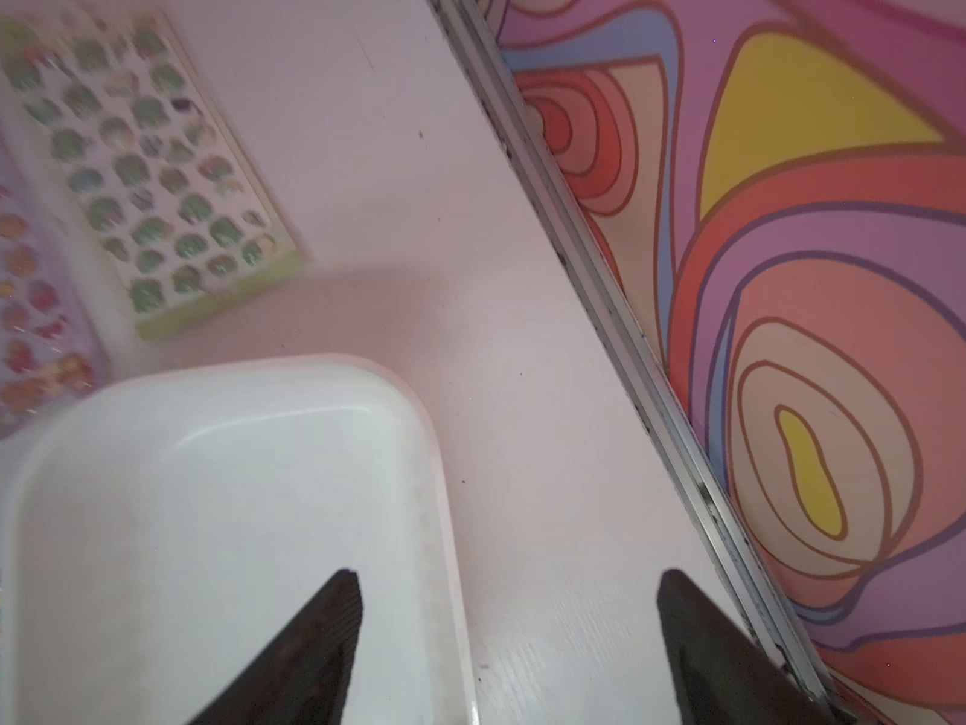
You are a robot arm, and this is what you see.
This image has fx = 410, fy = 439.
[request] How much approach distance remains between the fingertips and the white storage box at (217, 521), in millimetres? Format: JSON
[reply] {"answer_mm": 96}
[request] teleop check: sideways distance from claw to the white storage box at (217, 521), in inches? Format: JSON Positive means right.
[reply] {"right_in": -6.2}
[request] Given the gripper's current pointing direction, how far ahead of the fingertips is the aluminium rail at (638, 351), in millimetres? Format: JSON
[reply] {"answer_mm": 241}
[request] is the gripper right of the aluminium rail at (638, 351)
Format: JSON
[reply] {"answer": false}
